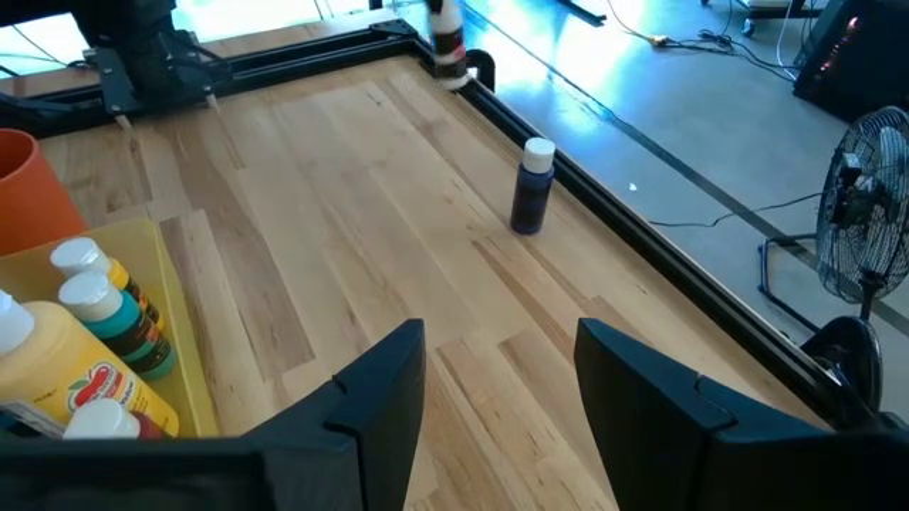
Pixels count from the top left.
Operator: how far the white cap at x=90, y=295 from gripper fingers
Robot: About 0.303 m.
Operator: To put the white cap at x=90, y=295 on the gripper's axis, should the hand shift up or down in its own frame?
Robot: Down.
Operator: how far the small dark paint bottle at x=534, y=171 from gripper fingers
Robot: About 0.329 m.
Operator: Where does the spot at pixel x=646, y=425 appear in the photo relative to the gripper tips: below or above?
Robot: Below.
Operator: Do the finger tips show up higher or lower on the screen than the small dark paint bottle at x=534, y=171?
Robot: Lower.
